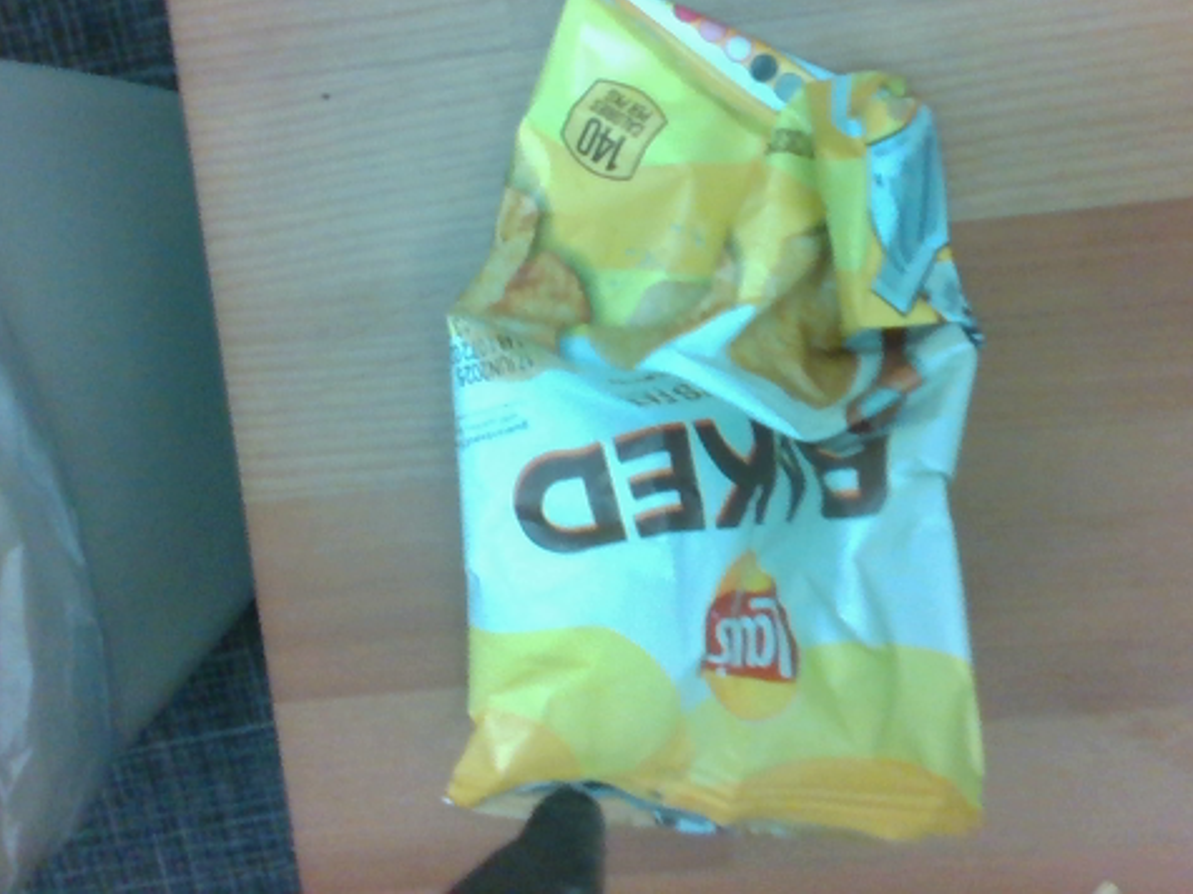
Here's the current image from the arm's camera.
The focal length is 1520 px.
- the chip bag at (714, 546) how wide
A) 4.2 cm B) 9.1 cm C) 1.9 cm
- B)
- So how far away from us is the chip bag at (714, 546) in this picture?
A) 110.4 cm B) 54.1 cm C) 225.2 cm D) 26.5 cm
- D)
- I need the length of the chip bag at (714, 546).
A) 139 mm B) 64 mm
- A)
